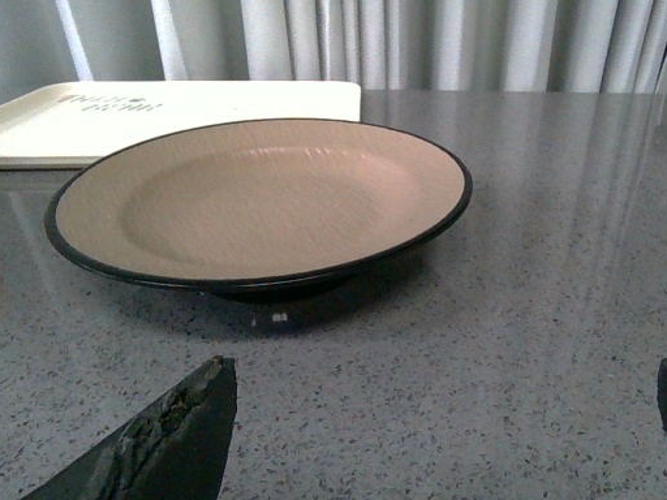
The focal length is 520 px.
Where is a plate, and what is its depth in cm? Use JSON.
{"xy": [258, 198], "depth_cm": 33.0}
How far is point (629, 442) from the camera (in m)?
0.194
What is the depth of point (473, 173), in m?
0.432
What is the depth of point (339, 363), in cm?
22.9
